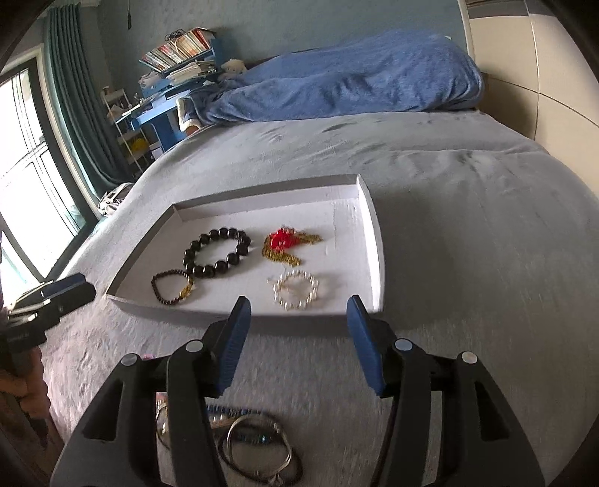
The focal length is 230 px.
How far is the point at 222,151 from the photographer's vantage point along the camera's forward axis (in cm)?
62.8

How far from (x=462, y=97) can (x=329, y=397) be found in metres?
0.985

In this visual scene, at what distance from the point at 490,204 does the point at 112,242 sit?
0.665 m

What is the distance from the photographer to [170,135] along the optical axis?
1.655m

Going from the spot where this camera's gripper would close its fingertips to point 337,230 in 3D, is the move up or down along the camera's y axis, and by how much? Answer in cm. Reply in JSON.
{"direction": "up", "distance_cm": 5.3}

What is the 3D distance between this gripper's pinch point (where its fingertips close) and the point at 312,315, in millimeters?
17

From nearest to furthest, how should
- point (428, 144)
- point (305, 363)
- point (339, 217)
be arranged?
point (305, 363) → point (339, 217) → point (428, 144)

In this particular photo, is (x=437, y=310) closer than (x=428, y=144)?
Yes

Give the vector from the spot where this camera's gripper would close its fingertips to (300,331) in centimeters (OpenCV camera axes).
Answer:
(0.2, 2.6, 3.2)

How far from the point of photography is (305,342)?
0.165 metres

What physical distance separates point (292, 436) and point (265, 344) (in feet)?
0.254

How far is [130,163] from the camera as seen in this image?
1.657 metres

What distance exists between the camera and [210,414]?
128mm

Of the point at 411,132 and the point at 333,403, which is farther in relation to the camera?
the point at 411,132

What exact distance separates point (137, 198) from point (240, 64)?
1.386 meters

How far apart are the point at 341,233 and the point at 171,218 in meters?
0.264

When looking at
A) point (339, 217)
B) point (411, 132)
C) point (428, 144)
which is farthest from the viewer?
point (411, 132)

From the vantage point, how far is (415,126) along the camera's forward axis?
51.8 centimetres

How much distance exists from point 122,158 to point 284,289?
2.248 metres

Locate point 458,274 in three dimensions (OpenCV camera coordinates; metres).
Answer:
(0.149, 0.026, 0.173)

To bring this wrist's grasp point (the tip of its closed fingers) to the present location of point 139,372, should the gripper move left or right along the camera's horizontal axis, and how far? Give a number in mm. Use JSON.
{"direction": "left", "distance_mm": 55}

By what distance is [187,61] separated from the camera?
113.3 cm

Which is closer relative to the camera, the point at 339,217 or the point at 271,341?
the point at 271,341

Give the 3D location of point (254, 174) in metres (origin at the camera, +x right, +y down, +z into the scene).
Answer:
(-0.083, -0.142, 0.437)

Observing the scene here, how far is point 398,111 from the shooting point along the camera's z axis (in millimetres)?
703

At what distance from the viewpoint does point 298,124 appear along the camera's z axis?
2.295 feet

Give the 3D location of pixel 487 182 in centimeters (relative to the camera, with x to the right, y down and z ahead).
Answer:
(30.4, -10.1, 26.3)
